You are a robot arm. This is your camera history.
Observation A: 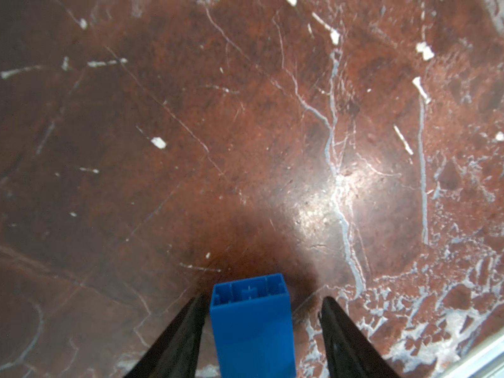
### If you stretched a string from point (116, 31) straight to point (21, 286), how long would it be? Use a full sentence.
The straight-line distance between point (116, 31) and point (21, 286) is 10.3 centimeters.

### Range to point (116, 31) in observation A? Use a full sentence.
Seen from the camera, point (116, 31) in observation A lies at a depth of 8.0 centimeters.

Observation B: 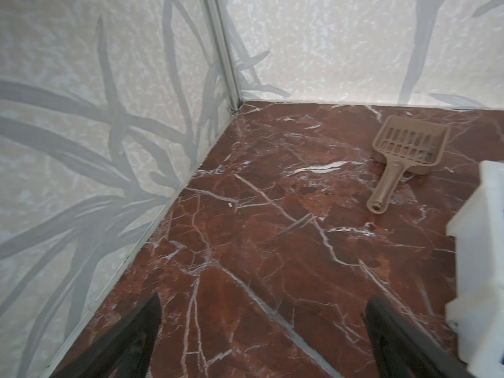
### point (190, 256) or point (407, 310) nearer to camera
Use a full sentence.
Of point (190, 256) and point (407, 310), the camera is closer to point (407, 310).

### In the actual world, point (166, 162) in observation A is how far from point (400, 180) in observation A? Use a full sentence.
A string stretched from point (166, 162) in observation A to point (400, 180) in observation A would measure 10.5 centimeters.

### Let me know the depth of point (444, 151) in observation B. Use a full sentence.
Measured from the camera, point (444, 151) in observation B is 31.3 centimeters away.

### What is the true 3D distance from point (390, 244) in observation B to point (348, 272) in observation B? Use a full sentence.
distance from point (390, 244) in observation B to point (348, 272) in observation B is roughly 6.3 centimeters

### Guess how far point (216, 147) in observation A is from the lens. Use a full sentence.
The camera's distance to point (216, 147) in observation A comes out to 8.9 centimeters.

